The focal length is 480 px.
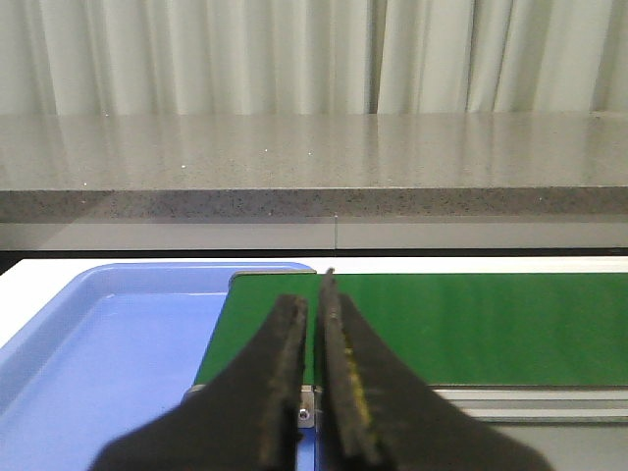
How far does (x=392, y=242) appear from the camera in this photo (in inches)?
24.63

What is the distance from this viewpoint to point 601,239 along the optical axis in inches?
24.33

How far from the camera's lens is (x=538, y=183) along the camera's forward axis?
604 millimetres

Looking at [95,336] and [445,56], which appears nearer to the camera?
[95,336]

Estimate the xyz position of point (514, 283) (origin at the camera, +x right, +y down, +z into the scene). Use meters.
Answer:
(0.174, 0.060, 0.421)

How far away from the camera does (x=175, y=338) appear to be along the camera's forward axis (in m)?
0.457

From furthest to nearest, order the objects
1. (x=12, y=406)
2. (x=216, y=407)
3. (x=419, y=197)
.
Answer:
(x=419, y=197)
(x=12, y=406)
(x=216, y=407)

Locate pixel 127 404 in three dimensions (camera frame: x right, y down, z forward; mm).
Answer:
(-145, 148, 375)

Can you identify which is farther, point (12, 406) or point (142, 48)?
point (142, 48)

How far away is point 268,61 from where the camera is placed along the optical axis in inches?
44.57

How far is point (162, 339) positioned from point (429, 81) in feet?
2.938

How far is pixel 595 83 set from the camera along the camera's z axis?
110.9cm

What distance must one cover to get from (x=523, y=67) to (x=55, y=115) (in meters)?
1.126

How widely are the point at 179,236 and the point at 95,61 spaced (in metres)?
0.738

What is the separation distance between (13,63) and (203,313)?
0.968 meters

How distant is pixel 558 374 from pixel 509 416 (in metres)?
0.042

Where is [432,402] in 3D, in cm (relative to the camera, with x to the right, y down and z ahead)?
(1.6, 2.7, 6.8)

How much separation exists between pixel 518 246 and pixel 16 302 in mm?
592

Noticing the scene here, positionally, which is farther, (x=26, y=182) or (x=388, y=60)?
(x=388, y=60)

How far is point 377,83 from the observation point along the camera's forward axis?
115.5 centimetres

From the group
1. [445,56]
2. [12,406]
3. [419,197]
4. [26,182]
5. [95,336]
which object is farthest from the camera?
[445,56]

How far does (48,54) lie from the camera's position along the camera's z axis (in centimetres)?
111.5

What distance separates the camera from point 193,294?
0.534m
